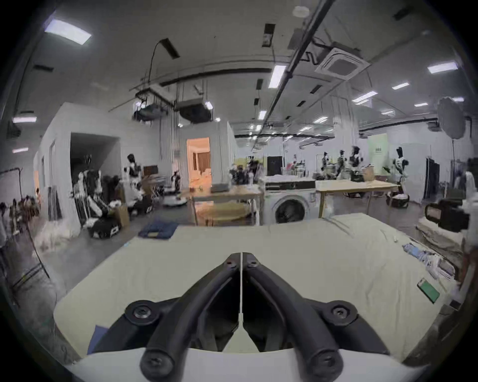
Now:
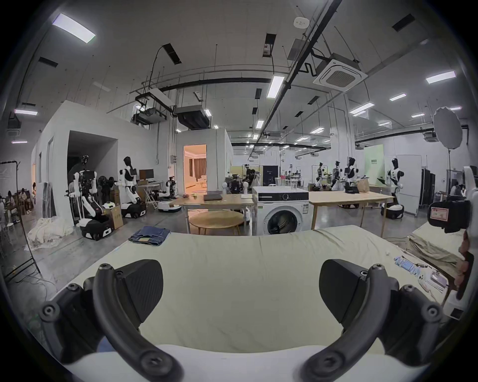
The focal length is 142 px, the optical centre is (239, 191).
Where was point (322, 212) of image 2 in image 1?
[328, 201]
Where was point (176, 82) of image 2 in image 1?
[176, 76]
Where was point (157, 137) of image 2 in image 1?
[160, 133]
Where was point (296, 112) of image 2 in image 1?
[299, 101]
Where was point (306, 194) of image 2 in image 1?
[313, 183]
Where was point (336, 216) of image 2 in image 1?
[342, 205]
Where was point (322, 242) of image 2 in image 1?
[331, 229]
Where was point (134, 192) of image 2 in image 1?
[139, 188]
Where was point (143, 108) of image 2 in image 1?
[143, 105]
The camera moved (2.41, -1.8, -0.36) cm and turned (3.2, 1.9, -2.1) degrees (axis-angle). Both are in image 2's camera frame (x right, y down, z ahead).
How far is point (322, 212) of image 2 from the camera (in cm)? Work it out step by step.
Match in image 1: (328, 201)
Lens distortion: too large to triangulate
Estimated depth ≈ 357.3 cm
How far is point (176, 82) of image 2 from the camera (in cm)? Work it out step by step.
Match in image 1: (176, 76)
Lens distortion: too large to triangulate
Estimated depth ≈ 429.8 cm
